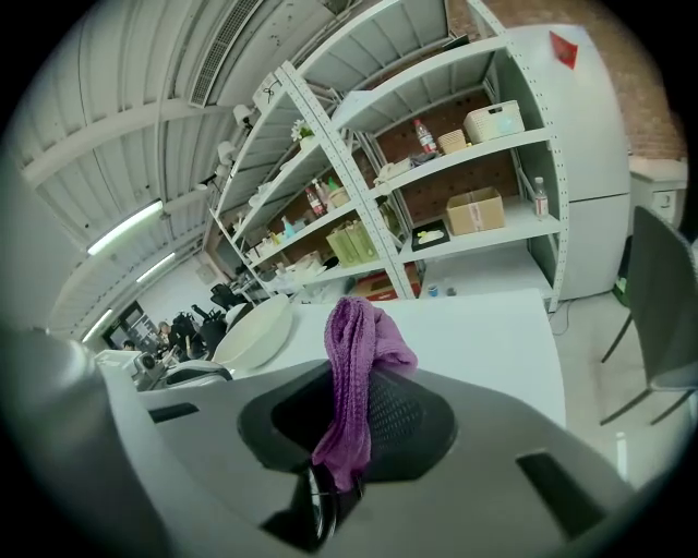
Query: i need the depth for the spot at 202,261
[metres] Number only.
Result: 4.58
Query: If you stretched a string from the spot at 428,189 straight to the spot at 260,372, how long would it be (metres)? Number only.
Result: 1.57
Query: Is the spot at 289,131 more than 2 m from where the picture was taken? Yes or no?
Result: no
